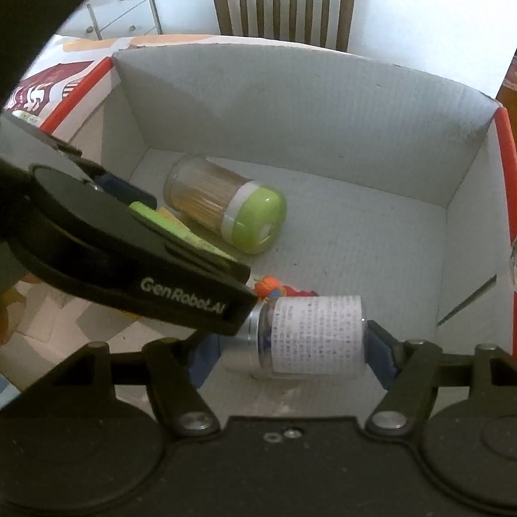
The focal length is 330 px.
<question>In a depth image where larger numbers mean farther from the camera, which would have the smaller value, the green lid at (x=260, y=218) or the jar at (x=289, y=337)?</question>
<answer>The jar</answer>
<question>Suppose a lens blur is added that grows stronger with distance from the camera. Which of the green lid or the jar would be more blurred?</question>
<answer>The green lid</answer>
